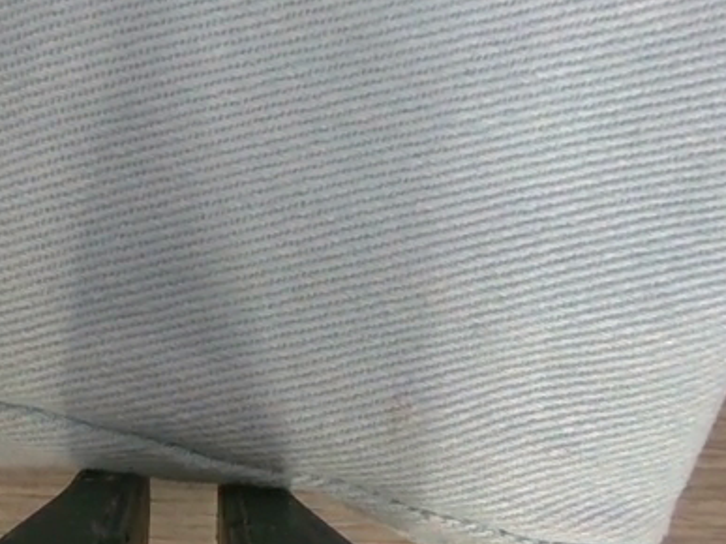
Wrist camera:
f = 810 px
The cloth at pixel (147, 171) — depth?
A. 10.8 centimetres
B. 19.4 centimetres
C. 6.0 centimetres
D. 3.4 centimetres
A.

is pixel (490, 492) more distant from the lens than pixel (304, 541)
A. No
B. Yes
B.

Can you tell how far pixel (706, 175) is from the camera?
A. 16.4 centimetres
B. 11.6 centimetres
B.

